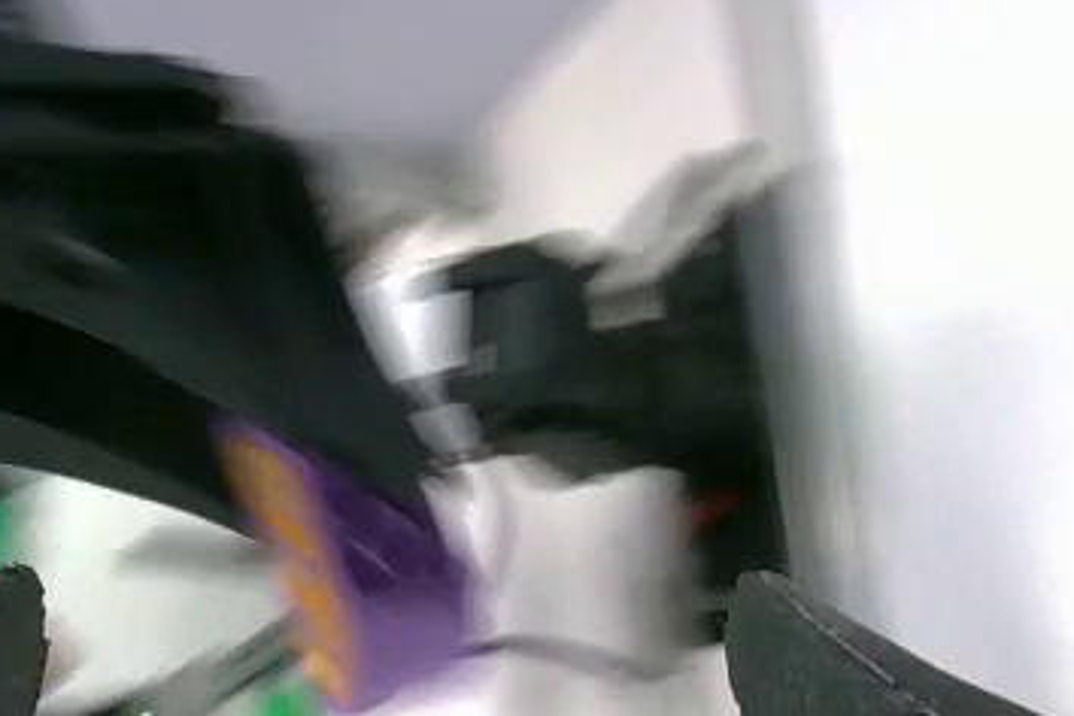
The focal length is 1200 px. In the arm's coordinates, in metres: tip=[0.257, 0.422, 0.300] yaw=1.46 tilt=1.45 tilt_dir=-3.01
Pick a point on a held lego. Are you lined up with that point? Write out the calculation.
Held lego: pixel (341, 559)
Where the gripper would land, going straight down: right of the image
Error right in the image ≈ -0.067 m
Error up in the image ≈ 0.029 m
Image right, in the arm's axes = (cos(yaw), sin(yaw)) = (cos(1.46), sin(1.46)) = (0.111, 0.994)
Image up, in the arm's axes = (-sin(yaw), cos(yaw)) = (-0.994, 0.111)
Move = error right · image right + error up · image up = -0.067 · (0.111, 0.994) + 0.029 · (-0.994, 0.111) = (-0.036, -0.063) m
Target = tip + move = (0.257, 0.422) + (-0.036, -0.063) = (0.221, 0.359) m
Length of the move = √((-0.036)² + (-0.063)²) = 0.073 m
Lined up (within 0.02 m)? 0.073 ≥ 0.02, so no
